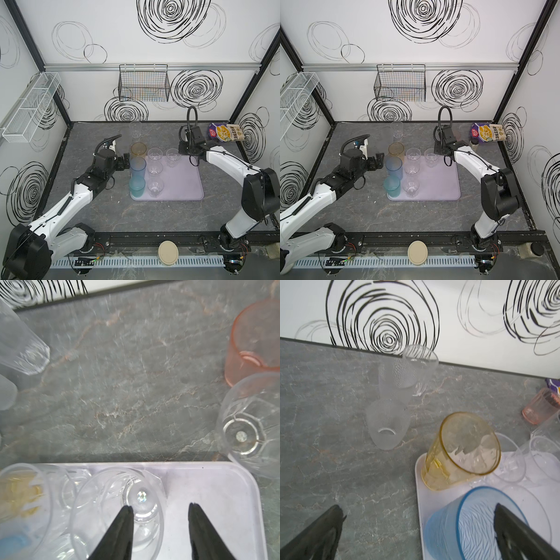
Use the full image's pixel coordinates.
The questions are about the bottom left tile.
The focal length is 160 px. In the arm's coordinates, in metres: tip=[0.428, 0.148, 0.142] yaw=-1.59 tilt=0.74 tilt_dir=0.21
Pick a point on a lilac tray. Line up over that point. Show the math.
Lilac tray: pixel (220, 489)
Where the gripper would land: (177, 484)
Error right in the picture ≈ 0.056 m
Error up in the picture ≈ -0.004 m
Picture right, in the arm's axes = (cos(yaw), sin(yaw)) = (cos(-1.59), sin(-1.59)) = (-0.019, -1.000)
Picture up, in the arm's axes = (-sin(yaw), cos(yaw)) = (1.000, -0.019)
Move = error right × picture right + error up × picture up = 0.056 × (-0.019, -1.000) + (-0.004) × (1.000, -0.019) = (-0.005, -0.056) m
Goal = tip + move = (0.428, 0.148) + (-0.005, -0.056) = (0.423, 0.092) m
Distance to move = √((-0.005)² + (-0.056)²) = 0.056 m
Lined up already (within 0.02 m)? 0.056 ≥ 0.02, so no
